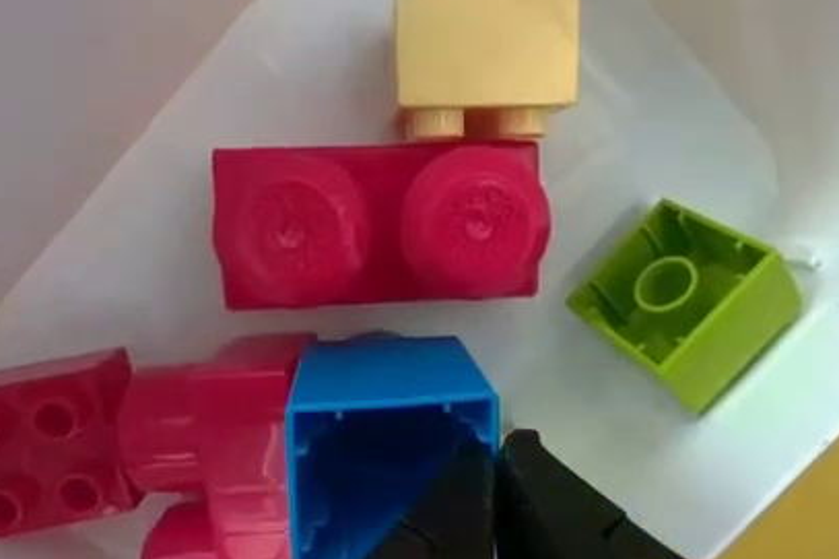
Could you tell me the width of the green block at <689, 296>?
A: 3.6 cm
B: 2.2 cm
A: 3.6 cm
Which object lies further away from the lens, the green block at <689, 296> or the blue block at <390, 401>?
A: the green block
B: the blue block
A: the green block
